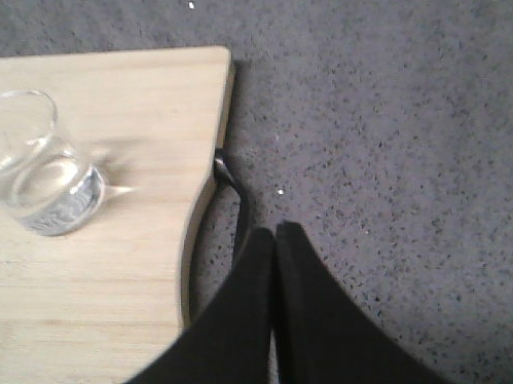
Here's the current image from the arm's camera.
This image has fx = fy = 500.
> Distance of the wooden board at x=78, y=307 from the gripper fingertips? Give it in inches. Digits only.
6.0
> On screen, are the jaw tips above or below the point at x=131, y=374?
above
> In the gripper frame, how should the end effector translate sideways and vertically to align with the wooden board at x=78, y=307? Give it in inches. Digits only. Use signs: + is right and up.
[-3.5, -3.4]
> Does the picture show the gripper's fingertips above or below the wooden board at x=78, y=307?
above
